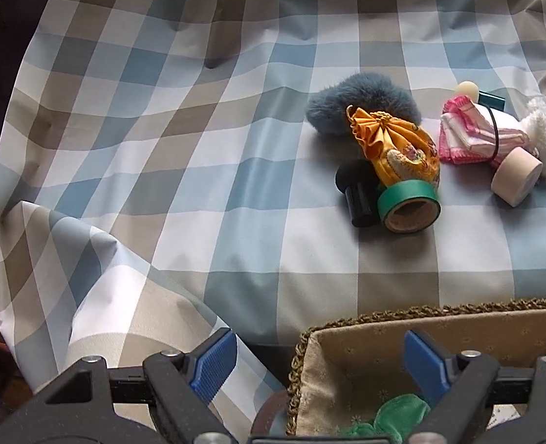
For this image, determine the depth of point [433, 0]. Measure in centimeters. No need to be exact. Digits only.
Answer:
45
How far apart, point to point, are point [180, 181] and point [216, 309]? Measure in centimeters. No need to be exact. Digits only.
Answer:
16
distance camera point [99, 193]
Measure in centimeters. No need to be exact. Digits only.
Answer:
41
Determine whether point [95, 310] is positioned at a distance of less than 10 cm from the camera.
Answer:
No.
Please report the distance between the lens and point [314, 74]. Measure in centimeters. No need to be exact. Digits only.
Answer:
46
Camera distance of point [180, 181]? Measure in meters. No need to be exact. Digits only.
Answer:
0.38
